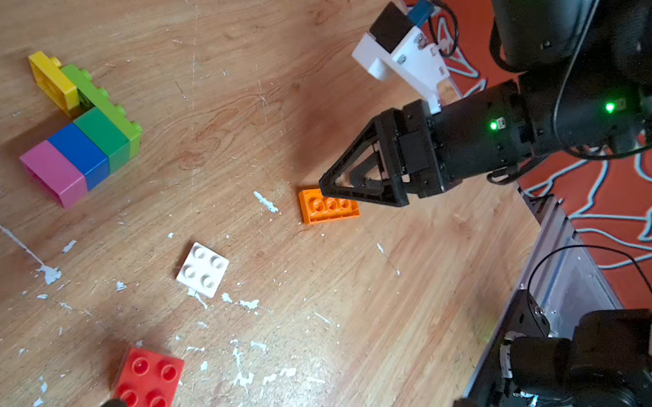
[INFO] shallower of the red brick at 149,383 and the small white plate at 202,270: red brick
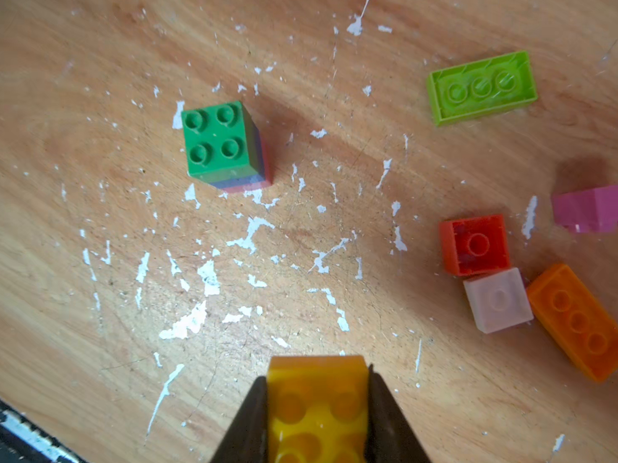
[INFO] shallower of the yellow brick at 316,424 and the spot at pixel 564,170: yellow brick at 316,424
